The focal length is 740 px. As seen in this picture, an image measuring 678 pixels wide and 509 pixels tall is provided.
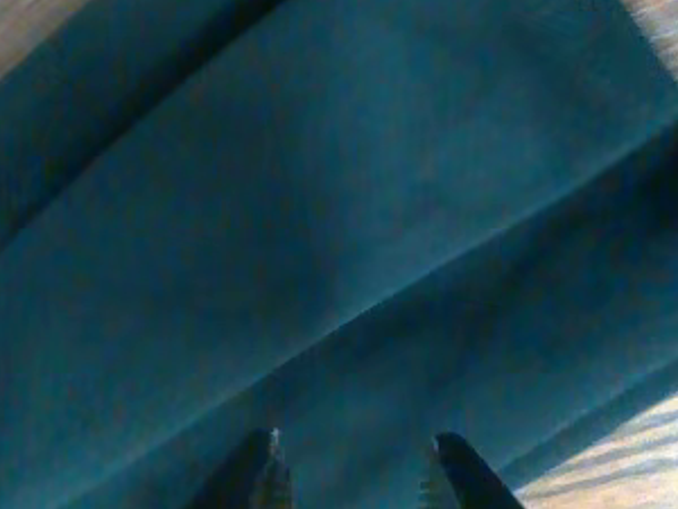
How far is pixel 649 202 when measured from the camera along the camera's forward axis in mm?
138

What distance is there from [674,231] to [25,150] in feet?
0.47

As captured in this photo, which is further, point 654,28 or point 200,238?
point 200,238

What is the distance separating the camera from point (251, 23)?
0.15 m

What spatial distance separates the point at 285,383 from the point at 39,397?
0.06 m

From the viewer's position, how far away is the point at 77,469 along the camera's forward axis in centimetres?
17.8

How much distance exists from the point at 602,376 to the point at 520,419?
0.02 metres

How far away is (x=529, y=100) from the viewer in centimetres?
13.7

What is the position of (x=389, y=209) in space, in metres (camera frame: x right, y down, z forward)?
(0.010, -0.009, 0.148)

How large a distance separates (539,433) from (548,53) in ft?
0.25

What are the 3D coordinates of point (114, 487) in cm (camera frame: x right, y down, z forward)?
(-5.4, 5.6, 18.2)

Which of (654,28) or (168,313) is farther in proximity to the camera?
(168,313)

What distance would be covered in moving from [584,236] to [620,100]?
27mm

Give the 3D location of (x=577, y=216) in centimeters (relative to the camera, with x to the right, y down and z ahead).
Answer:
(4.6, -0.8, 14.1)

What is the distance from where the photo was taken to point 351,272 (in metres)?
0.15

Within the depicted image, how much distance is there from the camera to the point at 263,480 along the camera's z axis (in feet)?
0.27

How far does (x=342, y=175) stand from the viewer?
0.489 feet

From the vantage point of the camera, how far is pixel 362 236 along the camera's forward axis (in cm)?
15.1

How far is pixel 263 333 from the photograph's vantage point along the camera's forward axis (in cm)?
16.1

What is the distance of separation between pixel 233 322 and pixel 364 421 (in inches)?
1.40
